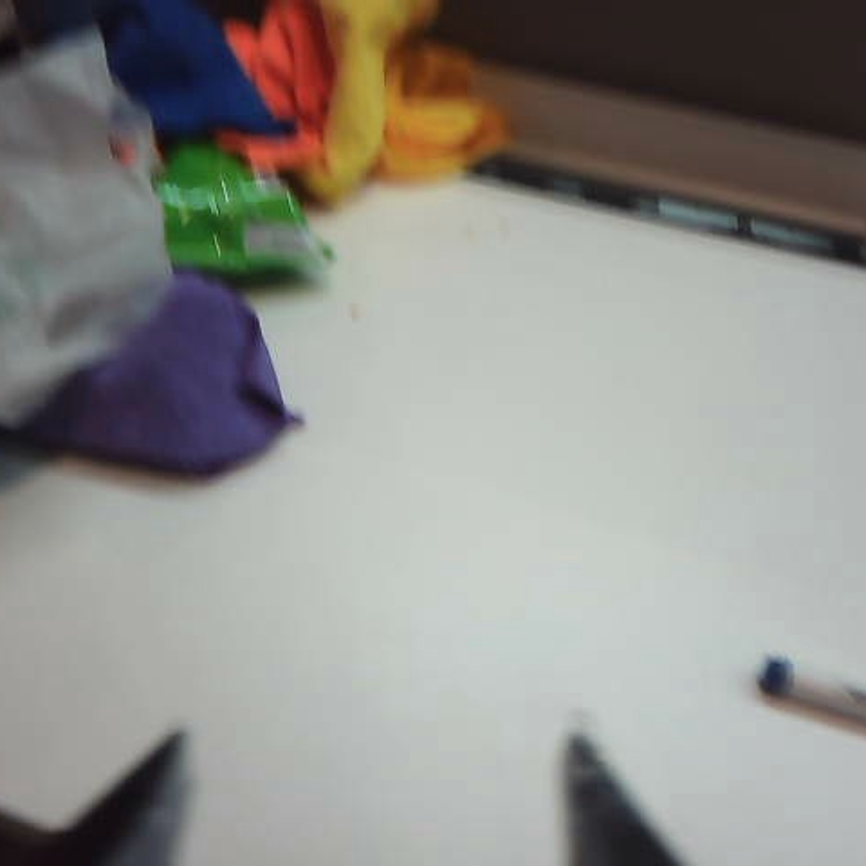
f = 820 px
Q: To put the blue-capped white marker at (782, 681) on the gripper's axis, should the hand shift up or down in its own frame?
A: Down
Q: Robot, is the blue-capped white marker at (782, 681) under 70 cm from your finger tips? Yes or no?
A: Yes
